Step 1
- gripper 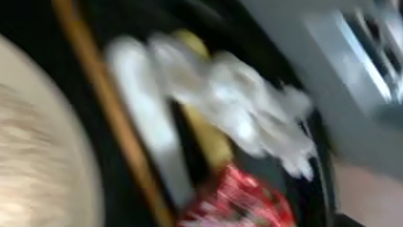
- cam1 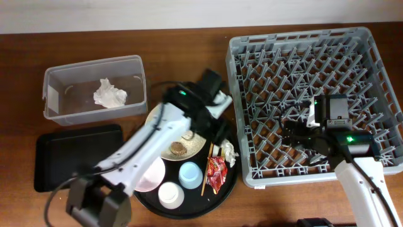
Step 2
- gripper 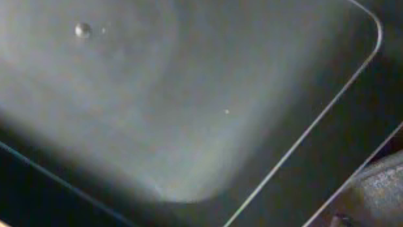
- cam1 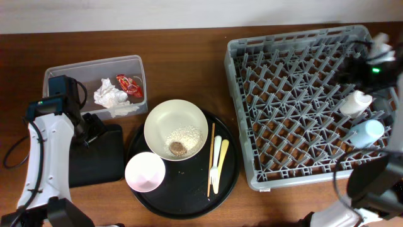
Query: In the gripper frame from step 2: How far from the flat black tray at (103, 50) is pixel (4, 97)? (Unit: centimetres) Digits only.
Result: 6.4
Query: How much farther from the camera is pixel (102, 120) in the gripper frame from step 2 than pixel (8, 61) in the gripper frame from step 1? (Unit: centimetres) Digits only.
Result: 3.8
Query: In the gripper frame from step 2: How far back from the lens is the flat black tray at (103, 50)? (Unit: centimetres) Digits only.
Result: 21.6
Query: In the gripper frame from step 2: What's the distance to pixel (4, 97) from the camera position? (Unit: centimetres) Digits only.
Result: 22.6
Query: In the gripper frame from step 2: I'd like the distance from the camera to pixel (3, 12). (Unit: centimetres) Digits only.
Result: 21.0
